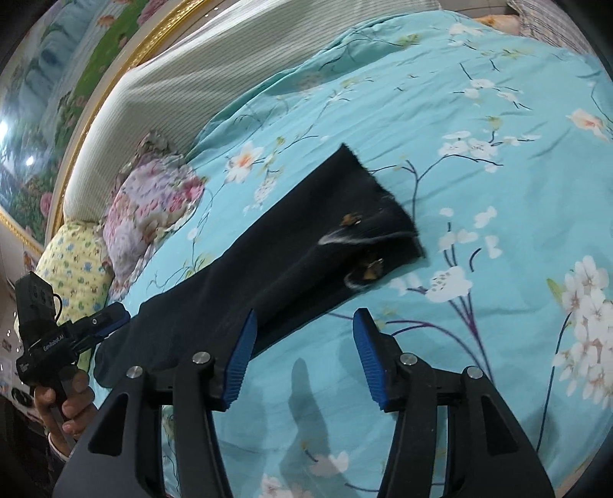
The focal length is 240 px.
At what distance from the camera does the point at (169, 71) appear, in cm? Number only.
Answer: 37.8
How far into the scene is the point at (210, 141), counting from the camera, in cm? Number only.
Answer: 49.1
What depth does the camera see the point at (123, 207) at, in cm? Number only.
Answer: 50.1
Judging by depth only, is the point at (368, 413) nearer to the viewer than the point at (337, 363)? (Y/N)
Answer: Y
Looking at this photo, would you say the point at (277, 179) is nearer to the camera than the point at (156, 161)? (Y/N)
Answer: Y
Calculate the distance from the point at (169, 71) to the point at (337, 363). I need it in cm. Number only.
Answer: 66.9
